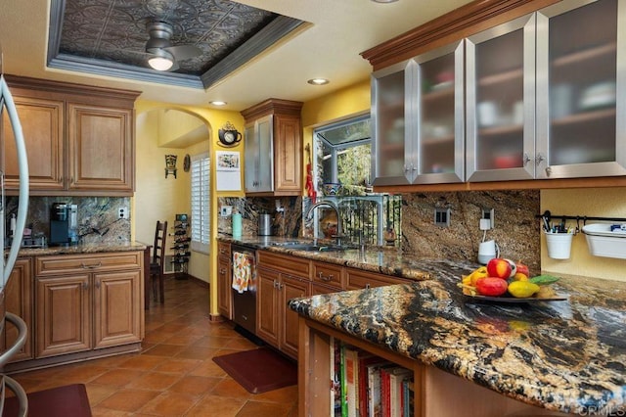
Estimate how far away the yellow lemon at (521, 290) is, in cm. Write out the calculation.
Opposite edges: (507, 289), (540, 289)
Real span ≈ 10.6 cm
Apparent span = 540 - 507 = 33 px
Focal length ≈ 430 px
Depth = focal length · real span / apparent span = 430 · 10.6 / 33 = 138.1 cm
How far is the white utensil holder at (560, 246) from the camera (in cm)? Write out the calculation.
Opposite edges: (546, 246), (571, 246)
Real span ≈ 12.2 cm
Apparent span = 571 - 546 = 25 px
Depth = focal length · real span / apparent span = 430 · 12.2 / 25 = 209.8 cm
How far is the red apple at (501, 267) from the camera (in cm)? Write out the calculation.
Opposite edges: (486, 268), (516, 268)
Real span ≈ 10.3 cm
Apparent span = 516 - 486 = 30 px
Depth = focal length · real span / apparent span = 430 · 10.3 / 30 = 147.6 cm
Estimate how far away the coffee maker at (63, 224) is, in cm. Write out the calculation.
Opposite edges: (63, 203), (63, 245)
Real span ≈ 38.4 cm
Apparent span = 245 - 203 = 42 px
Depth = focal length · real span / apparent span = 430 · 38.4 / 42 = 393.1 cm
